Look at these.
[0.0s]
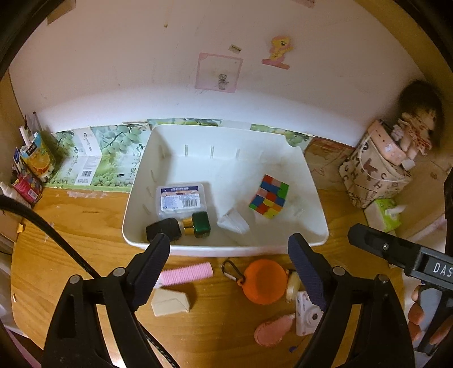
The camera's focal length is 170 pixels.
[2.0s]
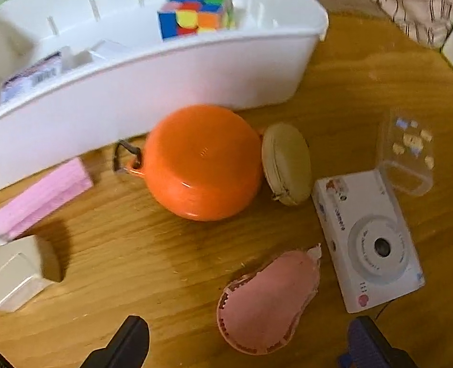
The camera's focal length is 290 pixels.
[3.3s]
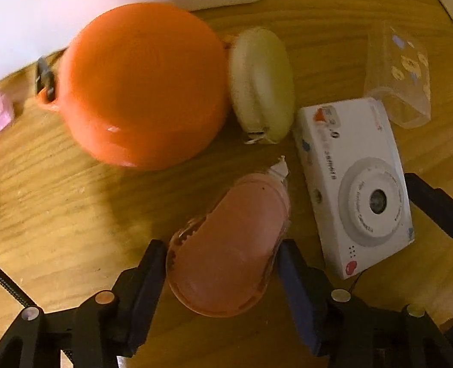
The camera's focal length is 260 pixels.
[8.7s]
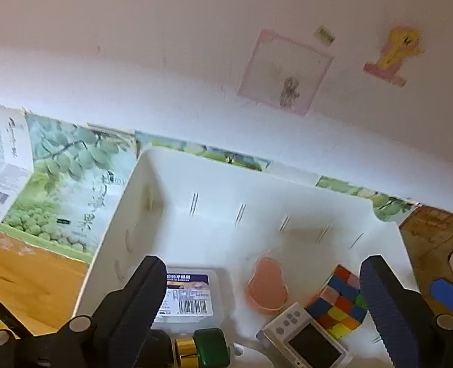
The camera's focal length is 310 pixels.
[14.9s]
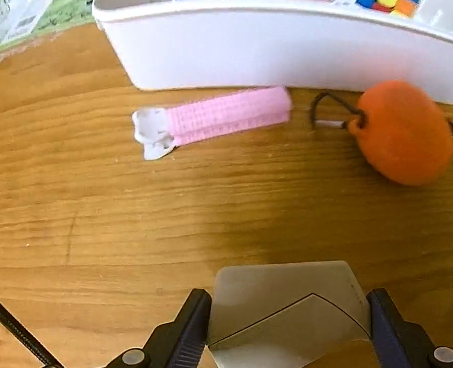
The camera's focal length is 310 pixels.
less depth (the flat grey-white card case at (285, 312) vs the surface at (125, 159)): the flat grey-white card case at (285, 312)
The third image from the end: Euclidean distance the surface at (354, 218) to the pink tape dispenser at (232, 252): 2.5 in
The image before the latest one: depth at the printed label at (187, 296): 10.5 in
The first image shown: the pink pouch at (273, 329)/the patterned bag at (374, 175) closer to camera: the pink pouch
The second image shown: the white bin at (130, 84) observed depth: 6.6 in
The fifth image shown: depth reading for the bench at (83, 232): 7.5 in
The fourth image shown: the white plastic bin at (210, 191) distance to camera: 14.0 in
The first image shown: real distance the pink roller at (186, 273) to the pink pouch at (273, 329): 6.7 in
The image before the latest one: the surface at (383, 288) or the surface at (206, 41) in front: the surface at (383, 288)
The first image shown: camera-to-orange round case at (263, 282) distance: 8.8 in
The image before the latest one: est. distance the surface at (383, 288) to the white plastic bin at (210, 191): 11.0 in
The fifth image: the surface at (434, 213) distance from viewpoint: 7.2 in
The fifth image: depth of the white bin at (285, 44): 7.1 in
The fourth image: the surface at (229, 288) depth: 12.5 in
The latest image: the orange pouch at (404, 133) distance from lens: 6.1 in
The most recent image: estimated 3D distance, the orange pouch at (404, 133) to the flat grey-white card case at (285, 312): 5.0 in
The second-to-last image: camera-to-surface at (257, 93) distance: 11.0 in
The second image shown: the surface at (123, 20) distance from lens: 11.9 in
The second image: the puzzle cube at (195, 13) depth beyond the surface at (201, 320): 2.1 in
